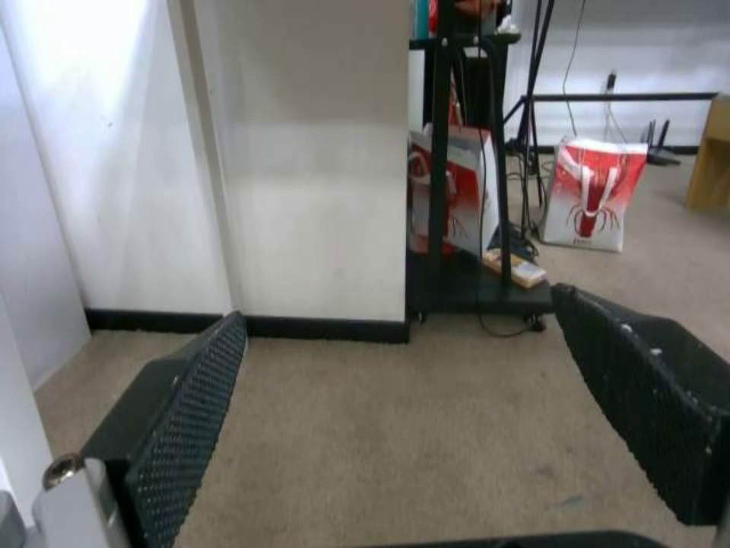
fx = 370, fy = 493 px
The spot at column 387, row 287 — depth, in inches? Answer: Approx. 37.5 inches
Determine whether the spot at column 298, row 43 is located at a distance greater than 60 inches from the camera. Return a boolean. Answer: False
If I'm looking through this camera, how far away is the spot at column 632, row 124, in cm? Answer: Approx. 263.9 centimeters
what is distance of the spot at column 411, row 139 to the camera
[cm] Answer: Approx. 108.1 centimeters
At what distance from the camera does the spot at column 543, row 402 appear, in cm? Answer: Approx. 82.7 centimeters
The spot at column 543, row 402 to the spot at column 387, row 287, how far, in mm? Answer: Approx. 407 millimeters
